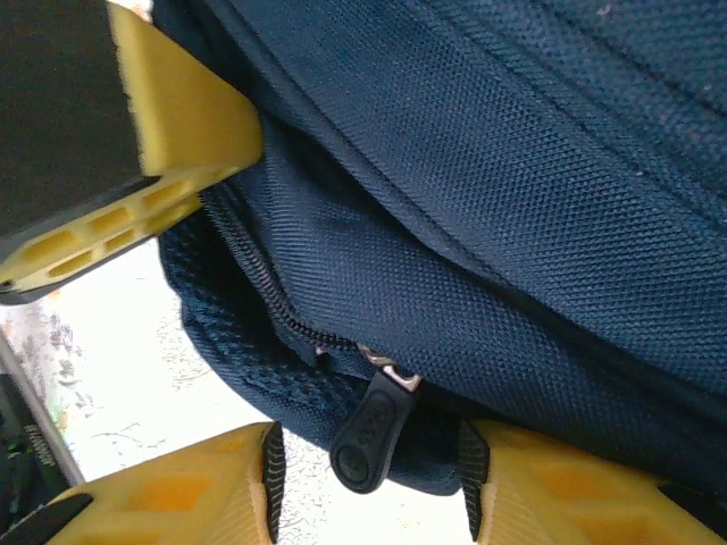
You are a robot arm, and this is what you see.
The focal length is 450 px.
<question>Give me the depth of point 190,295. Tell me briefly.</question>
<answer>Along the camera's viewing axis, point 190,295 is 0.130m out.</answer>
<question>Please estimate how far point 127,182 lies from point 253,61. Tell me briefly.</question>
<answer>In the real scene, point 127,182 and point 253,61 are separated by 0.041m, point to point.</answer>
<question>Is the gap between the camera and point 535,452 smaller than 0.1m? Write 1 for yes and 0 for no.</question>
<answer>1</answer>
